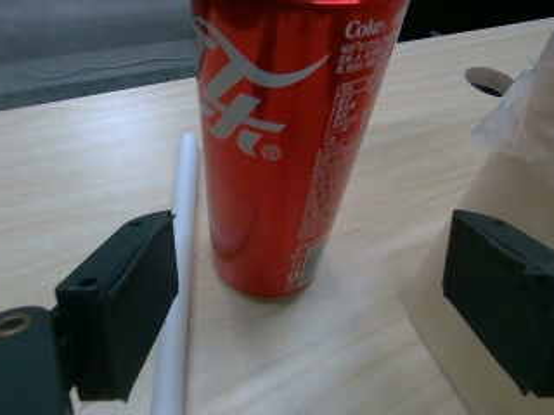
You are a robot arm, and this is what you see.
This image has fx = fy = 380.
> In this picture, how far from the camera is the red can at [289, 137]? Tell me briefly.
The red can at [289, 137] lies at roughly 0.106 m from the camera.
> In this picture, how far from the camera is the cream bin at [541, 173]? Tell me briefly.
The cream bin at [541, 173] lies at roughly 0.096 m from the camera.
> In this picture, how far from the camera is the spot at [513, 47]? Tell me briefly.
The spot at [513, 47] lies at roughly 0.388 m from the camera.
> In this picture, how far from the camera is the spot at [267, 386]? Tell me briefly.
The spot at [267, 386] lies at roughly 0.159 m from the camera.
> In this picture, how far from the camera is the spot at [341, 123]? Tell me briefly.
The spot at [341, 123] lies at roughly 0.105 m from the camera.
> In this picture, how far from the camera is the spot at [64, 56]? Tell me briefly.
The spot at [64, 56] lies at roughly 1.405 m from the camera.
